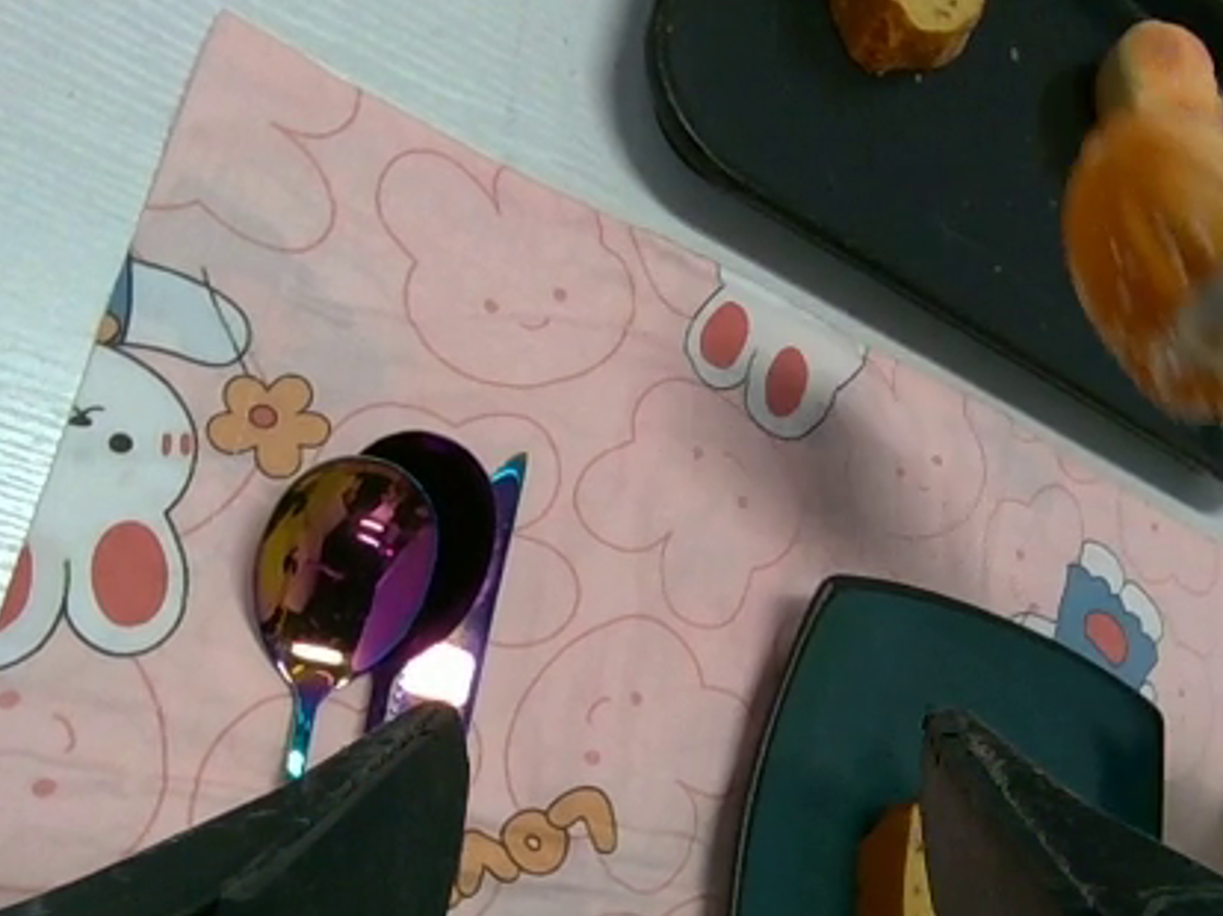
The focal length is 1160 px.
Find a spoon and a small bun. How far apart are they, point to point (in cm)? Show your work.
Spoon: at (350, 545), depth ≈ 25.3 cm
Small bun: at (1177, 199), depth ≈ 24.6 cm
Difference across the image ≈ 19.3 cm
Depth difference = 25.3 - 24.6 = 0.7 cm
Distance = √(difference across the image² + depth difference²) = √(19.3² + 0.7²) = 19.3 cm
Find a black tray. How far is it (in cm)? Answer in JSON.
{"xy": [926, 178], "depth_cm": 42.4}
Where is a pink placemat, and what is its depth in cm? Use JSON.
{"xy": [344, 279], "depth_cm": 28.8}
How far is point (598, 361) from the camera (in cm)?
32.8
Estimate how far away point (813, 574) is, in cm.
36.3
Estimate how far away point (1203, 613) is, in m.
0.490
